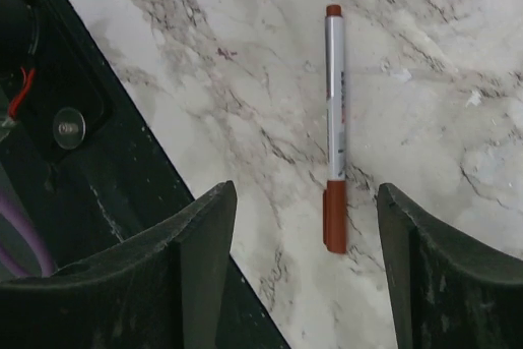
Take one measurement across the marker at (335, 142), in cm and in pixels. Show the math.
Actual size ≈ 14.0 cm
Edges: (335, 5), (335, 252)
Size in pixels = 252 - 5 = 247 px
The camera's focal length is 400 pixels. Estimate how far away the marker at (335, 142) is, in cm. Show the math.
Depth = focal length · actual size / size in pixels = 400 · 14.0 / 247 = 22.7 cm
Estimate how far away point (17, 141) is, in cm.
30.5
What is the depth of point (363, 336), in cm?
23.2
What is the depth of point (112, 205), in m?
0.280
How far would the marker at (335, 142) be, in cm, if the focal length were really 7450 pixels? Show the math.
Depth = focal length · actual size / size in pixels = 7450 · 14.0 / 247 = 422.3 cm
